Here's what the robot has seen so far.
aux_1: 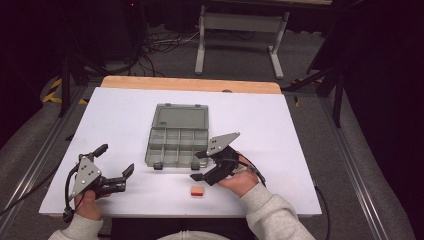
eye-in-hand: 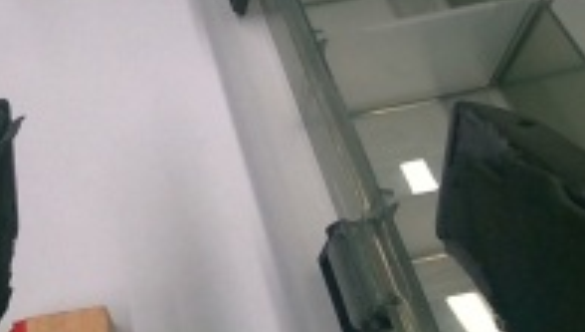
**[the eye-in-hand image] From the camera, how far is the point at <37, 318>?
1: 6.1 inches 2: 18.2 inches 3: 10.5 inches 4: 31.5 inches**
1

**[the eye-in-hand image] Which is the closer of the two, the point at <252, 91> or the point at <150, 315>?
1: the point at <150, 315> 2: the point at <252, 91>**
1

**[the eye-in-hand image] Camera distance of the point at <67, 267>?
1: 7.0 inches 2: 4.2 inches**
1

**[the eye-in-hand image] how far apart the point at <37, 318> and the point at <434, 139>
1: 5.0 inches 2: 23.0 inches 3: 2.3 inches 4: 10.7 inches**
1

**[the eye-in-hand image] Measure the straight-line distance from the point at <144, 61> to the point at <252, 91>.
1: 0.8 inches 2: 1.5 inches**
2

